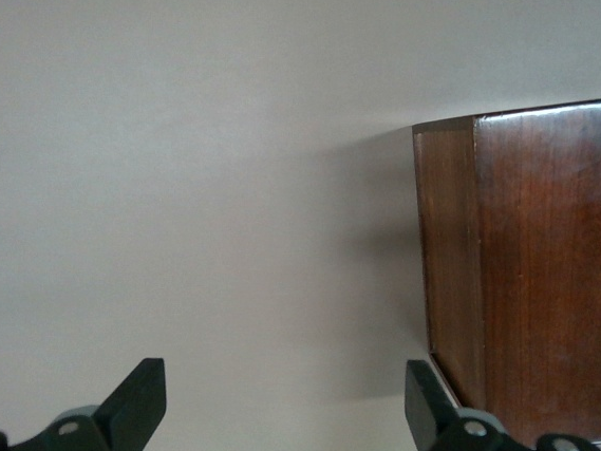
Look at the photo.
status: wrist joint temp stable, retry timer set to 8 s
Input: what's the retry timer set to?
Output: 8 s
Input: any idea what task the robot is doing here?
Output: Can't tell from this one frame; the gripper is open and isn't holding anything.
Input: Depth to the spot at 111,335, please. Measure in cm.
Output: Maybe 62.2 cm.
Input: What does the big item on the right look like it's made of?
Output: Dark polished wood
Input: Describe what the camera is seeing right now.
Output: A glossy reddish-brown piece, maybe furniture, sits on the right against a plain pale wall or surface, with two black gripper fingers at the bottom edge.
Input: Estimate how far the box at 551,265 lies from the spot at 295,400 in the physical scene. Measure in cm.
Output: I get 43.2 cm.
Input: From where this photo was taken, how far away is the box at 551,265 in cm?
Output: Maybe 37.1 cm.
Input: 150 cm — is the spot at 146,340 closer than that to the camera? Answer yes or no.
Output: Yes.
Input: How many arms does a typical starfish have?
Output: Most starfish have five arms, though some species have more.
